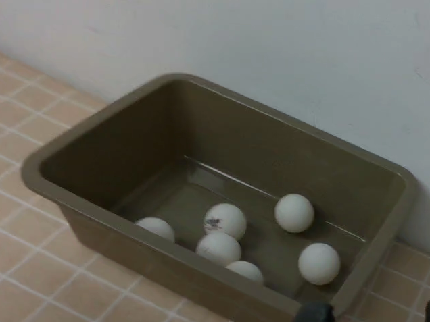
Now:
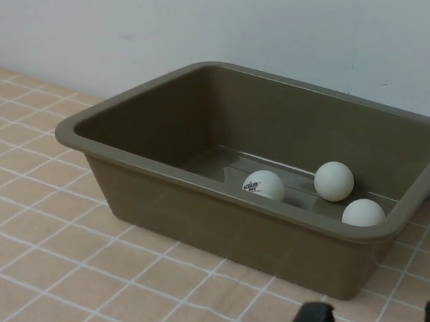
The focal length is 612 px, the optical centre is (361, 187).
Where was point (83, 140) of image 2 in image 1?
[51, 187]
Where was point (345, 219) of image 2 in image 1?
[302, 267]
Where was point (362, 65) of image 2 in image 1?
[332, 104]
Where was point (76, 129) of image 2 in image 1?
[42, 169]
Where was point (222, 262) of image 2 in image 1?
[182, 303]
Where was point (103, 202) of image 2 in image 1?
[67, 224]
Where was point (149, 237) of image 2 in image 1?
[114, 269]
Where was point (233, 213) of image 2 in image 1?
[196, 273]
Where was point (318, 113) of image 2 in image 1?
[285, 143]
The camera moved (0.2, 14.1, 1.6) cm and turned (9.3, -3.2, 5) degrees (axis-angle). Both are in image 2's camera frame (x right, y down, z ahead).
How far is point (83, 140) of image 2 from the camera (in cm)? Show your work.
Same point in image 1: (51, 187)
Lens distortion: small
Corrected for the turn = (51, 187) rotated by (-9.3, 3.2, -5) degrees = (94, 311)
Shift in y = 311 - 140 = 171 px
Pixels from centre = 311 - 187 = 124 px
Depth = (focal length * move down - pixels from centre * move ahead) / shift = (612 * 14.1 - 124 * 1.6) / 171 = (8629.2 - 198.4) / 171 = 8430.8 / 171 = 49.3 cm
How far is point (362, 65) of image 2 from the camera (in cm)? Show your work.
Same point in image 1: (332, 104)
Lens distortion: small
Corrected for the turn = (332, 104) rotated by (-9.3, 3.2, -5) degrees = (364, 205)
Shift in y = 205 - 65 = 140 px
Pixels from centre = 205 - 187 = 18 px
Depth = (focal length * move down - pixels from centre * move ahead) / shift = (612 * 14.1 - 18 * 1.6) / 140 = (8629.2 - 28.8) / 140 = 8600.4 / 140 = 61.4 cm
